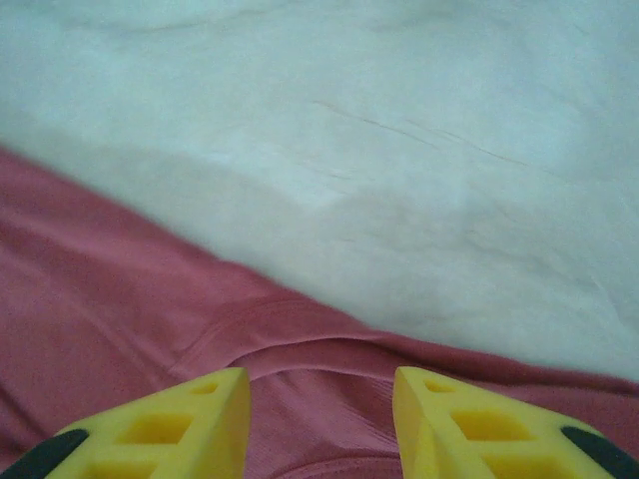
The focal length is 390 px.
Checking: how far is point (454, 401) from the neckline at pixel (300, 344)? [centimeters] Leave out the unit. 11.0
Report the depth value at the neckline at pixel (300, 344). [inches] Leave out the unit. 6.9
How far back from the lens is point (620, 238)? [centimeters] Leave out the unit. 15.7
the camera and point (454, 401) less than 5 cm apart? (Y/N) N
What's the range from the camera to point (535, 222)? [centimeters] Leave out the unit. 16.5
